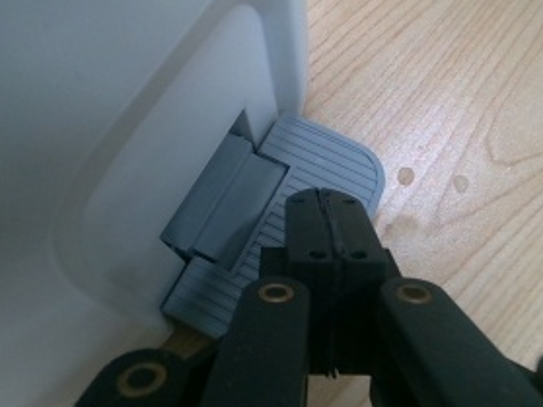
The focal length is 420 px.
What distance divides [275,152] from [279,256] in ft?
0.149

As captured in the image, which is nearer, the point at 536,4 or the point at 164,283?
the point at 164,283

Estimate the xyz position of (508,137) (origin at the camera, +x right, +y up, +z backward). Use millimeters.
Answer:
(73, 20, -129)

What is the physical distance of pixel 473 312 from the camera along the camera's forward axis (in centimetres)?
11.0

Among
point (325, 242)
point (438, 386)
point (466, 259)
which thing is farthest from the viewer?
point (466, 259)

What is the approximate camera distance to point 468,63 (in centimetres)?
14.2

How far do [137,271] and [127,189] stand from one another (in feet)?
0.076

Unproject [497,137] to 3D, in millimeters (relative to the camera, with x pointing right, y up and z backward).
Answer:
(70, 21, -130)

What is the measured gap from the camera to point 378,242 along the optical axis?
0.264ft

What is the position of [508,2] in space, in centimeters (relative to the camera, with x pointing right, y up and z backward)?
(8.6, 7.3, -15.1)

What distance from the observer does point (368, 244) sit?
8.0cm

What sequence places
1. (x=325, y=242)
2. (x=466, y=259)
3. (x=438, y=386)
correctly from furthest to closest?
1. (x=466, y=259)
2. (x=325, y=242)
3. (x=438, y=386)

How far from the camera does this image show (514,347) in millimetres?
105

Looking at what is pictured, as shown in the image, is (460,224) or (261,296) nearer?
(261,296)

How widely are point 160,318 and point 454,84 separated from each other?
0.117 metres

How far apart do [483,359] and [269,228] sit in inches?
2.16

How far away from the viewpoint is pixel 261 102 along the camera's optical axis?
0.112m

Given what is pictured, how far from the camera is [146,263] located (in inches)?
3.65

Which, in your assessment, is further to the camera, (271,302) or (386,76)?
(386,76)

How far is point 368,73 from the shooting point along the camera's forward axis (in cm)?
14.5

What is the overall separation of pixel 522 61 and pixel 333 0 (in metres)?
0.071

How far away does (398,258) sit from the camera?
0.118 meters

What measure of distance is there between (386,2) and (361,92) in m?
0.043
